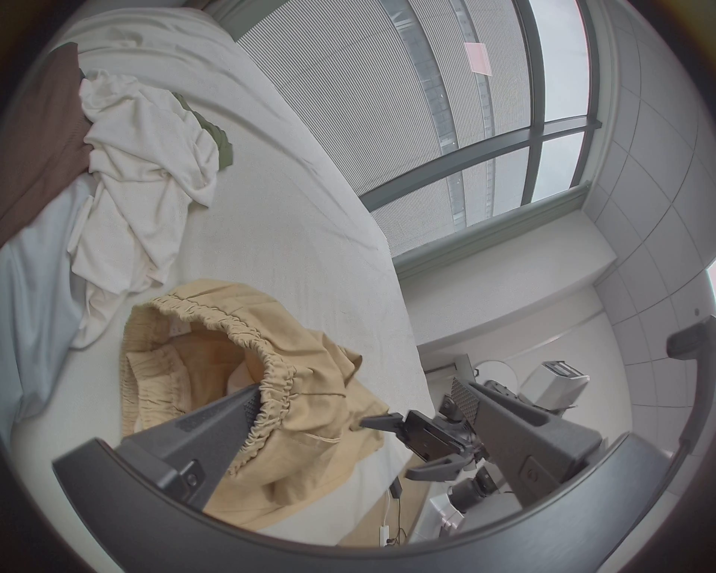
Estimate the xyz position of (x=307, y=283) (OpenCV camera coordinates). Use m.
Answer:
(-0.100, -0.007, 0.377)

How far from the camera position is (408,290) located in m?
2.166

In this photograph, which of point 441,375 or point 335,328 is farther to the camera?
point 441,375

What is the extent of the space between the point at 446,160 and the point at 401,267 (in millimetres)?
1089

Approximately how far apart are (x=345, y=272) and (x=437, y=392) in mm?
2468

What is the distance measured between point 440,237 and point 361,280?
1.526 m

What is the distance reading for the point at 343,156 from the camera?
1129mm

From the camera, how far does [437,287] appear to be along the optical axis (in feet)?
6.675

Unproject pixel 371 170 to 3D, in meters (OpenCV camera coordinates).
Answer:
(0.100, -0.849, 1.270)

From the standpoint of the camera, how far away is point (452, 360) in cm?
227.2

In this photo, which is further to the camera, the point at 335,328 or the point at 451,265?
the point at 451,265

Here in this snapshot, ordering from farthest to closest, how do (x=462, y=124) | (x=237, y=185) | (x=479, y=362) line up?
(x=479, y=362)
(x=462, y=124)
(x=237, y=185)

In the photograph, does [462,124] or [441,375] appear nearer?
[462,124]

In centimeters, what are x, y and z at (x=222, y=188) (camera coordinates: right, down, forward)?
(-21.2, -15.4, 24.2)

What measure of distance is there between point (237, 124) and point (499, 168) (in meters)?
1.819

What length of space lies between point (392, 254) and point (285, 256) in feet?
5.717

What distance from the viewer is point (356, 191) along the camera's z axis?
1405 mm

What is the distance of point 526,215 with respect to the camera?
152.3 centimetres

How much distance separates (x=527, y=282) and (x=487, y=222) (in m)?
0.772

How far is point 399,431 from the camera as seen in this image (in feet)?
0.780

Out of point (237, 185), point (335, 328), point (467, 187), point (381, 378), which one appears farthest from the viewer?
point (467, 187)

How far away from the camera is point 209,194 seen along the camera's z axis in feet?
0.671

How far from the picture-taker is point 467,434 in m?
0.208
